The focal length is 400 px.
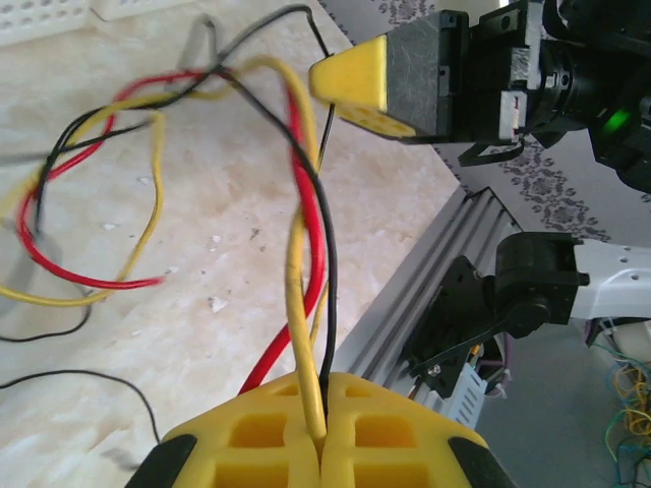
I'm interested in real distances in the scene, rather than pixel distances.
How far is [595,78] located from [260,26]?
38.9 cm

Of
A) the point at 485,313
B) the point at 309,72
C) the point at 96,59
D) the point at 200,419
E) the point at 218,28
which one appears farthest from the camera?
the point at 218,28

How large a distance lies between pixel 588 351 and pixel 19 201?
2.545 feet

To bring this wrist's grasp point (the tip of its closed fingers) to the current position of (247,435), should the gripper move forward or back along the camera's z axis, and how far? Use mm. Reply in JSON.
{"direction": "back", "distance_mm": 21}

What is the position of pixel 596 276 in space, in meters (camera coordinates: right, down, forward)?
(0.239, 0.025, 0.340)

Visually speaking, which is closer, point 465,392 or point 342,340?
point 342,340

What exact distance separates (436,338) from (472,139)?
276 mm

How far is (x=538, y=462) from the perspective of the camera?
0.46m

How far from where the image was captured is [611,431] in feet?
1.89

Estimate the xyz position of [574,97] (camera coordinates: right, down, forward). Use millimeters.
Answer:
(153, -90, 236)

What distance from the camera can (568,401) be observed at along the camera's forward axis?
553 millimetres

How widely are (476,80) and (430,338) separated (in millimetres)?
292

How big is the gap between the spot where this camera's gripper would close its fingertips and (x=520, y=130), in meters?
0.18

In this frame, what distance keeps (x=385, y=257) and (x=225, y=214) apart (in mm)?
192

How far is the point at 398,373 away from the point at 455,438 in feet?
1.15

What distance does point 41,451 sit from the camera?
21.7cm

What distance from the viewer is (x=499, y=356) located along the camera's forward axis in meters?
0.49

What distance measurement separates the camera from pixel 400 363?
0.40 m

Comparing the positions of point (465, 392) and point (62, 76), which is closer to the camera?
point (62, 76)

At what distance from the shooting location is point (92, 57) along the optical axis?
33.8 cm

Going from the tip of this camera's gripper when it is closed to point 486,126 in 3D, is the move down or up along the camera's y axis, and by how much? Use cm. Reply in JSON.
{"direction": "up", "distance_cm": 9.4}

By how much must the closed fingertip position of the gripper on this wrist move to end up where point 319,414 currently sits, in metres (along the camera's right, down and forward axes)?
(-0.001, -0.005, -0.024)

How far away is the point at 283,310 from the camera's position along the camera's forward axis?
1.134 ft

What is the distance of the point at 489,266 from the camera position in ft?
1.92

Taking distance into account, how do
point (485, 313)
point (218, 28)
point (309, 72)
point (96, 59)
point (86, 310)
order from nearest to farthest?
point (309, 72) → point (86, 310) → point (96, 59) → point (485, 313) → point (218, 28)

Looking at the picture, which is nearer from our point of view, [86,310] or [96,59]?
[86,310]

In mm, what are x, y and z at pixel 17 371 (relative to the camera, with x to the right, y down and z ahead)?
(-171, 71, 225)
